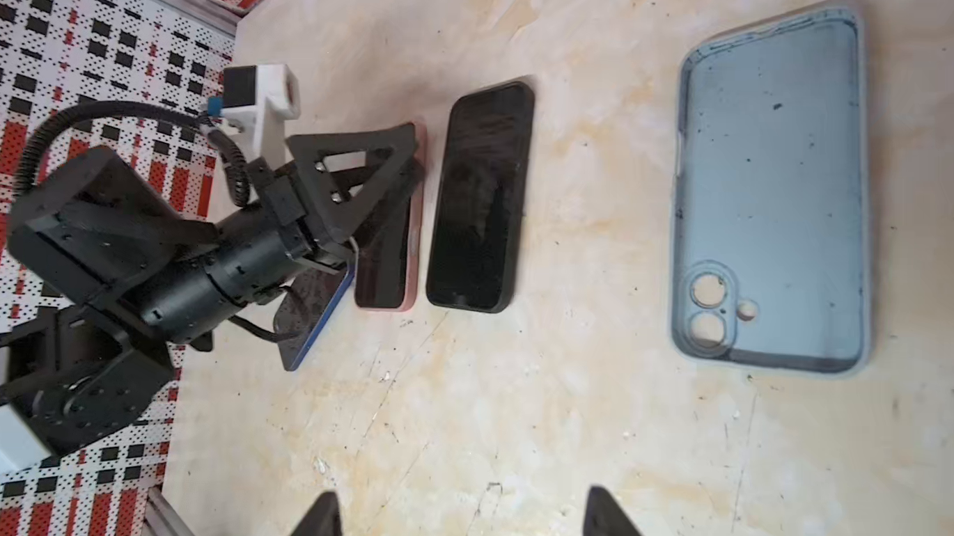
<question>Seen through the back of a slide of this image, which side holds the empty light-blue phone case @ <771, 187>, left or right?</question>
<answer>Left</answer>
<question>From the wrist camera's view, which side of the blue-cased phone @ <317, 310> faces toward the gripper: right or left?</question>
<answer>Right</answer>
